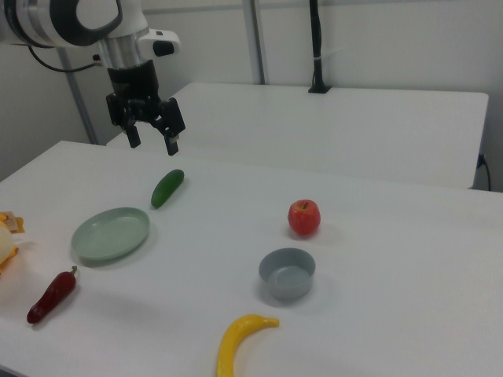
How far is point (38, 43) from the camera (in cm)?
68.3
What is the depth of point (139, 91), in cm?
77.6
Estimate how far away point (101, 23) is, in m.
0.66
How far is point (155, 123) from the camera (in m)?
0.81
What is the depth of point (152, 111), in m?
0.80
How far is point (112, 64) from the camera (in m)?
0.74
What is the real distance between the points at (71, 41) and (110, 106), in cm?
21.3
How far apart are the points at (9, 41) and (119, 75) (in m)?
0.16
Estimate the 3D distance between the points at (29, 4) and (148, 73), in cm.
20.0
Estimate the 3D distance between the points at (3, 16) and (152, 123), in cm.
26.4
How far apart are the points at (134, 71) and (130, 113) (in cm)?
8.8
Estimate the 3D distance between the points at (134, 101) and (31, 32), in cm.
19.9
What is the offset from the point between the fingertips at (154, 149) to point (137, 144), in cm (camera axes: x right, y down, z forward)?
-3.7, -1.2, 2.1
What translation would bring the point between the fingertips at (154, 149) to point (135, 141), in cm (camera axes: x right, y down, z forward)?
-3.9, -1.6, 1.6
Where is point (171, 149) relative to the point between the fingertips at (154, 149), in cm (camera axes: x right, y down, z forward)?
3.8, 0.3, -3.6
